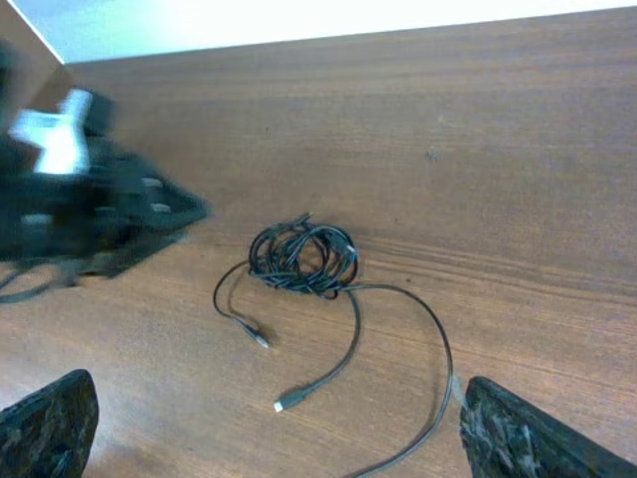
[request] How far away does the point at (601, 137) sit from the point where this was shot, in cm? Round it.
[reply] 48 centimeters
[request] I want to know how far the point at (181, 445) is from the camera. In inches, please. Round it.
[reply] 16 inches
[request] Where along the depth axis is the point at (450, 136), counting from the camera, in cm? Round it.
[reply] 54 centimeters
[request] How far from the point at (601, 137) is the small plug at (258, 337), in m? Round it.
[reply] 0.42 meters
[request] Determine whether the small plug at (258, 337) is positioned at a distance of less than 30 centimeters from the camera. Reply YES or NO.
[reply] NO
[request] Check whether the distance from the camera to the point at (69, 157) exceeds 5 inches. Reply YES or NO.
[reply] YES
